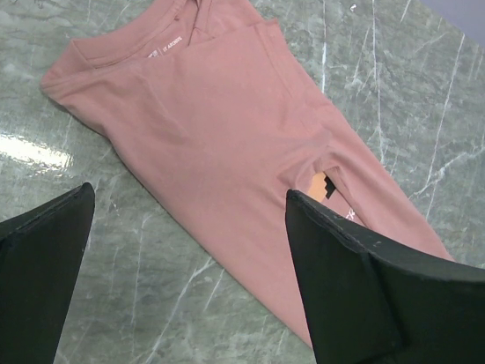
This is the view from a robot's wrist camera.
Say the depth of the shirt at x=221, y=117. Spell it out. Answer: Three hundred seventy-three millimetres.
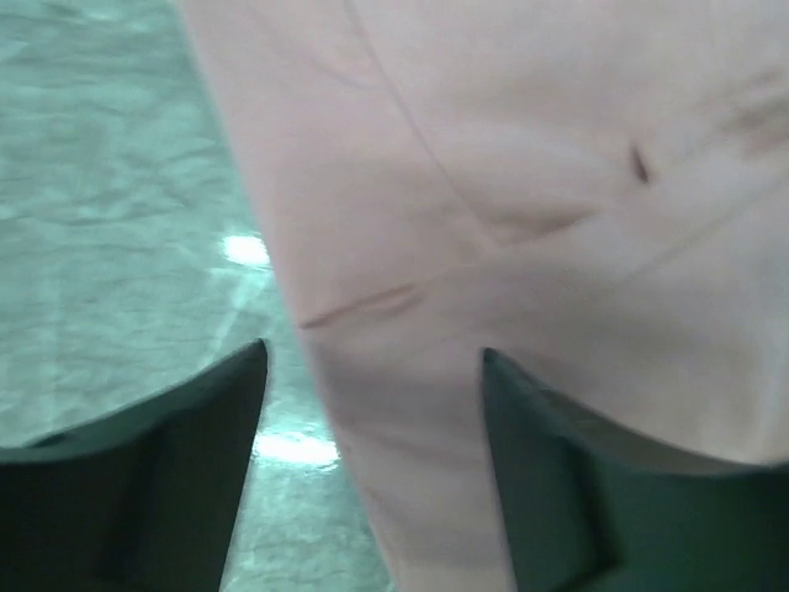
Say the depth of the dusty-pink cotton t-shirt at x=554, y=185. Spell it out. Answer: Two hundred five millimetres.
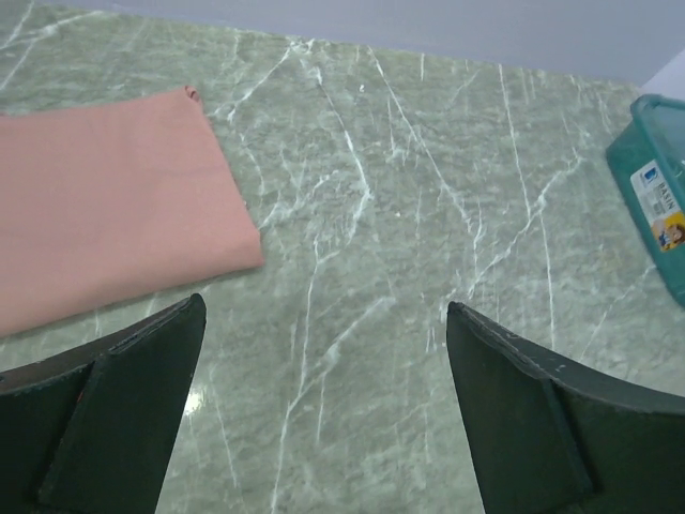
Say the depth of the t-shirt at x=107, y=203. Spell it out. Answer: Three hundred seventy-three millimetres.
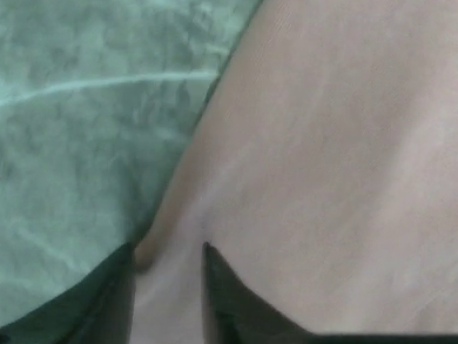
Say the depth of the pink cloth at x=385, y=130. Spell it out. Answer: One hundred thirty-nine millimetres.
